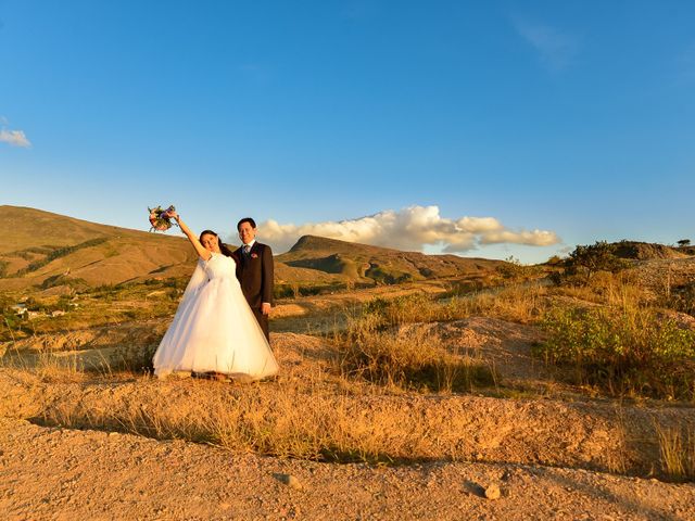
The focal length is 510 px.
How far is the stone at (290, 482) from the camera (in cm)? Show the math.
Endpoints: (275, 473), (302, 488)
True span ≈ 21.7 cm
Apparent span = √((302 − 275)² + (488 − 473)²) = 31 px
Distance = focal length × true span / apparent span = 510 × 21.7 / 31 = 357.0 cm
